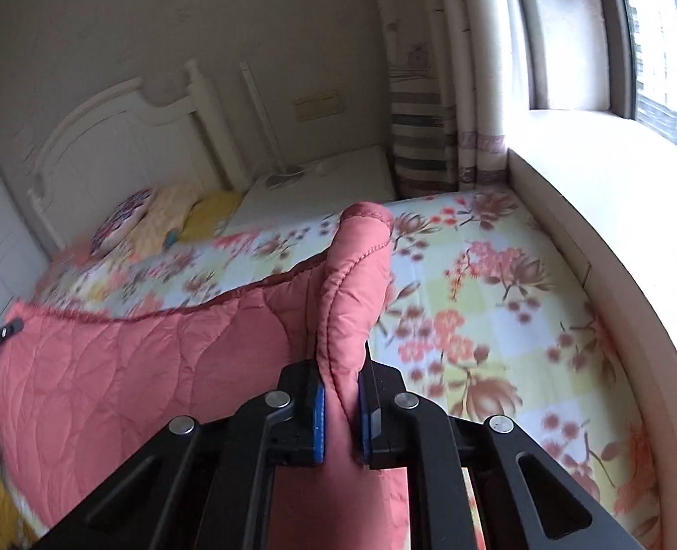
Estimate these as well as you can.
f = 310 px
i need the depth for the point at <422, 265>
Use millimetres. 356 millimetres
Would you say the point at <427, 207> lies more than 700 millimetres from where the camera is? no
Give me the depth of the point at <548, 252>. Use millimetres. 308 millimetres
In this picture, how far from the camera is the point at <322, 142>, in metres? 1.062 metres
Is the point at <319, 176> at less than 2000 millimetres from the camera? yes
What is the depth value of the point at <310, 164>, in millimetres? 1075 millimetres
